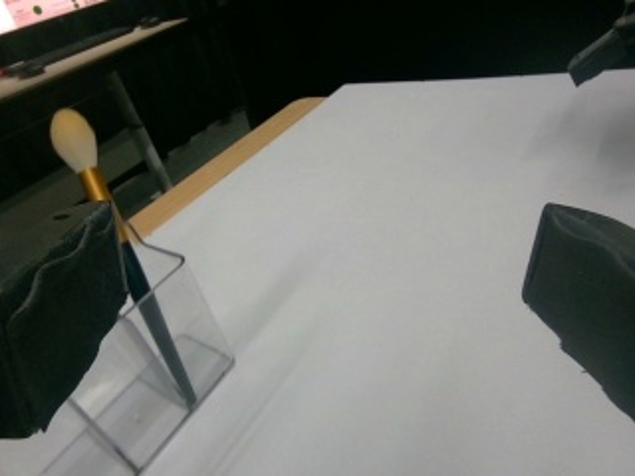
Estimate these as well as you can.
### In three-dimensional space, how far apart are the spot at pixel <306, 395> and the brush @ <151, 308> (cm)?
9.9cm

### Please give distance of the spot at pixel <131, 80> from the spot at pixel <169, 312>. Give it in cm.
222.3cm

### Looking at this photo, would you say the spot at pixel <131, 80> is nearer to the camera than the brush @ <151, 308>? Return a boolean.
False

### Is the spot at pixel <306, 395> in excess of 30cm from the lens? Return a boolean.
False

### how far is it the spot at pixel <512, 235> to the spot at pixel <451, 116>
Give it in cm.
23.3cm

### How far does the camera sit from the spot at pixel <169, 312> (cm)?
22.1cm

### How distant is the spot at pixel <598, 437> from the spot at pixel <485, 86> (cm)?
45.8cm

